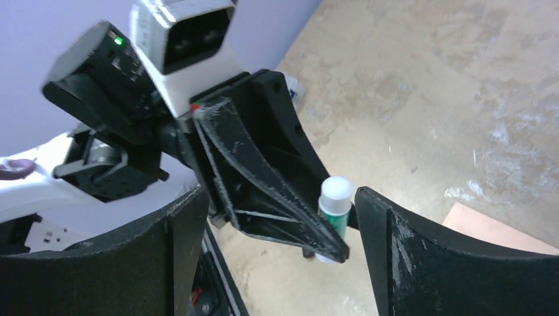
> Compute the real length of the glue stick seen at (336, 187).
approximately 3cm
> Edge to edge, how wide is the glue stick seen at (336, 187)?
approximately 2cm
